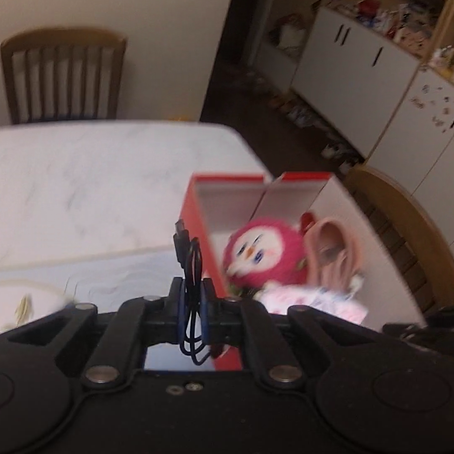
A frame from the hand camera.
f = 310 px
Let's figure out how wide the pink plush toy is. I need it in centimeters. To fit around the pink plush toy, the fingers should spread 9.4cm.
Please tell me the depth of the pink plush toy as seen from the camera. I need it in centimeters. As far as I can tell, the pink plush toy is 33.0cm from the camera.
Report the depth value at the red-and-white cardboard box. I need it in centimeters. The red-and-white cardboard box lies at roughly 37.9cm from the camera.
